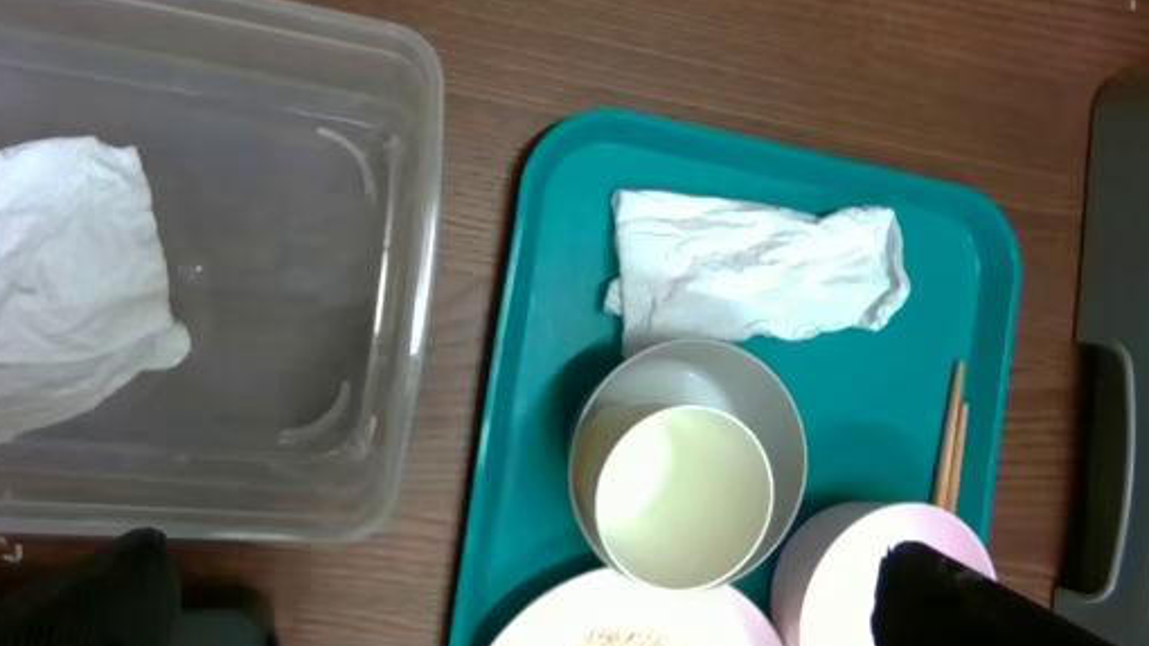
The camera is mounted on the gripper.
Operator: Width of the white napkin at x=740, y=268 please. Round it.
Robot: Around 7 cm, I'd say.
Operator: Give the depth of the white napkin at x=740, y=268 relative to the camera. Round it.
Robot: Estimated at 39 cm.
